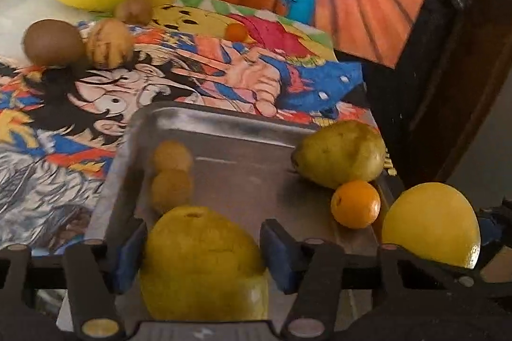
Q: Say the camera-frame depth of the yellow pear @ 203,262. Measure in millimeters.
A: 107 millimeters
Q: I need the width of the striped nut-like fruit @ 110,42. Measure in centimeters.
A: 5.0 centimeters
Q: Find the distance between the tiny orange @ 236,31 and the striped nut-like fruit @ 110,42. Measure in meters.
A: 0.212 meters
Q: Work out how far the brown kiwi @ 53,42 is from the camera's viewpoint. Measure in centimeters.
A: 30.2 centimeters
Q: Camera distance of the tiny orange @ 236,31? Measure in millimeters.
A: 472 millimeters
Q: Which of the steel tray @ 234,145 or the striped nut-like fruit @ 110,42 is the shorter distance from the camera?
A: the steel tray
